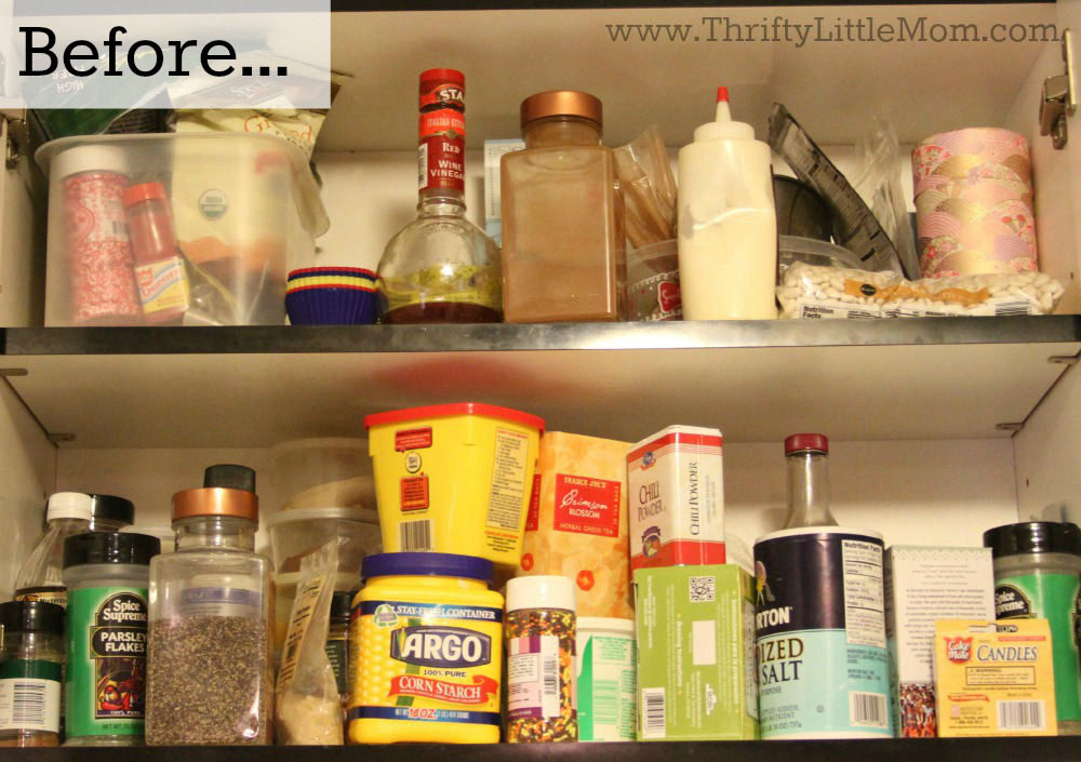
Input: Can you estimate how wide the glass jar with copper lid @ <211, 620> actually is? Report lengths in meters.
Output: Roughly 0.08 meters
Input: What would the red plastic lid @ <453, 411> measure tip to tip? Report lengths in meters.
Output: Roughly 0.12 meters
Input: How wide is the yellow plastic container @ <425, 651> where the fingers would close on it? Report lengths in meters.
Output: Roughly 0.10 meters
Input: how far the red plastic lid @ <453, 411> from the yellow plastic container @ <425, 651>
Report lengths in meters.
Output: Roughly 0.18 meters
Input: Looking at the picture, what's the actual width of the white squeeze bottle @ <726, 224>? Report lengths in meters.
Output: Roughly 0.07 meters
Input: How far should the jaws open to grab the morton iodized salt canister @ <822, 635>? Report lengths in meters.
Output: Roughly 0.08 meters
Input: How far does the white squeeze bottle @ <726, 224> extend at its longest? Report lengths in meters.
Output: Roughly 0.16 meters
